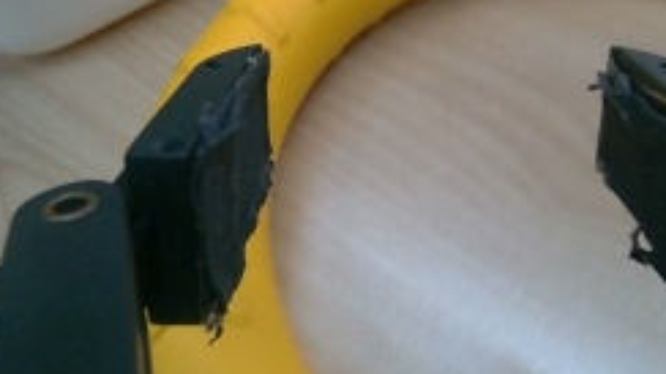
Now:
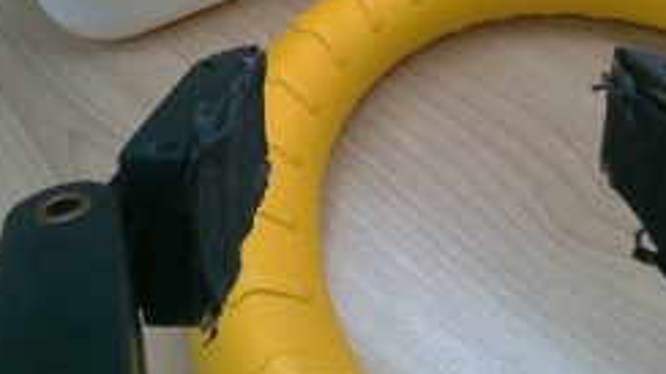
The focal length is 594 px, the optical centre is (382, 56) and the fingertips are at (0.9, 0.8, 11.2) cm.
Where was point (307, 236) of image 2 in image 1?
[264, 242]
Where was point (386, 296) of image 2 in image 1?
[359, 304]
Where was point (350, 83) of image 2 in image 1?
[298, 63]
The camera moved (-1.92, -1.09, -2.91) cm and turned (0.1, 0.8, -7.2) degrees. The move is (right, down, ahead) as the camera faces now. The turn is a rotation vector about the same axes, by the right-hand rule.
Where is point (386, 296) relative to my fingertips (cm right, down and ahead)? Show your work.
Same point in image 1: (359, 304)
Lens distortion: small
Corrected for the turn = (359, 304) rotated by (-0.1, -0.8, 7.2) degrees = (320, 300)
Parallax in x = 320 − 386 = -66 px
Pixels from centre = 320 − 382 = -62 px
Depth = (focal length × move right − pixels from centre × move ahead) ÷ parallax = (594 × (-1.92) − (-62) × (-2.91)) ÷ (-66) = (-1140.48 − 180.42) ÷ (-66) = -1320.9 ÷ (-66) = 20.0 cm
Right of the camera = (x − centre x) × depth ÷ focal length = (386 − 382) × 20.0 ÷ 594 = 0.1 cm
Down from the camera = (y − centre y) × depth ÷ focal length = (296 − 56) × 20.0 ÷ 594 = 8.1 cm
From the fingertips = (right, down, depth) − fingertips = (0.1, 8.1, 20.0) − (0.9, 0.8, 11.2) = (-0.8, 7.3, 8.8) cm
Between the fingers? no
